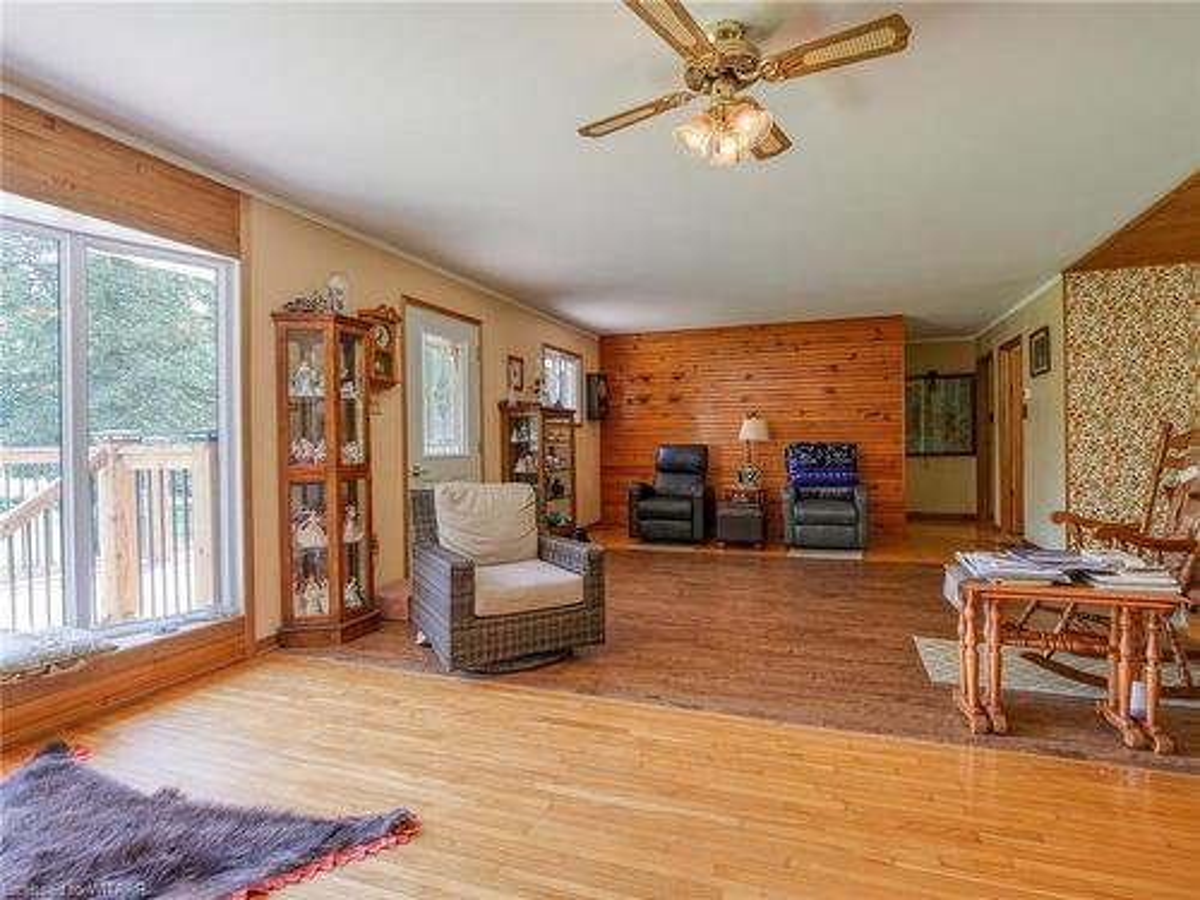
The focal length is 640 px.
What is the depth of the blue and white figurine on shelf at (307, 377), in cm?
342.0
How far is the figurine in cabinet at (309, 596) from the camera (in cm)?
343.2
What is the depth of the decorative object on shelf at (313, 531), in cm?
342.8
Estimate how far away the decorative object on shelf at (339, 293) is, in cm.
364.5
